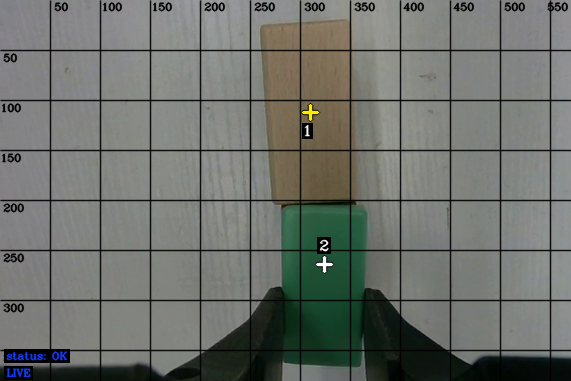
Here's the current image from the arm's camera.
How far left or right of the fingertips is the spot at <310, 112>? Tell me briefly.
Probably 0.6 cm to the left.

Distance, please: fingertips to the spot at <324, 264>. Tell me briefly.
Looks like 1.4 cm.

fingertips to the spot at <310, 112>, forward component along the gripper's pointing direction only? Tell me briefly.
Estimated 3.4 cm.

